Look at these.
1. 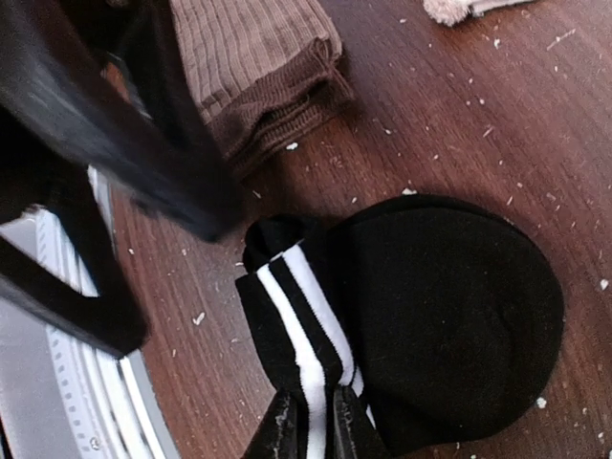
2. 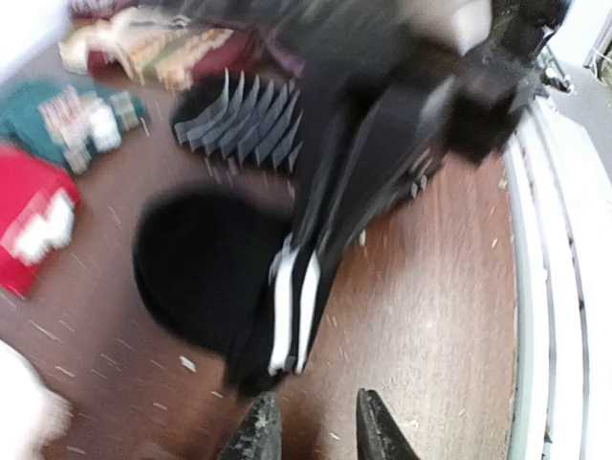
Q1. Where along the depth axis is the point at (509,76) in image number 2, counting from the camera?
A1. 7.9 centimetres.

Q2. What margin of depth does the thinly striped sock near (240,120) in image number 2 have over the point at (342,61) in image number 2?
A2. About 11.5 centimetres.

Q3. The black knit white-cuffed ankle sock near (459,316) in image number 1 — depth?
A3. That's 8.5 centimetres.

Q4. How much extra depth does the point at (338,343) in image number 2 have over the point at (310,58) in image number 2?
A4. Just about 4.1 centimetres.

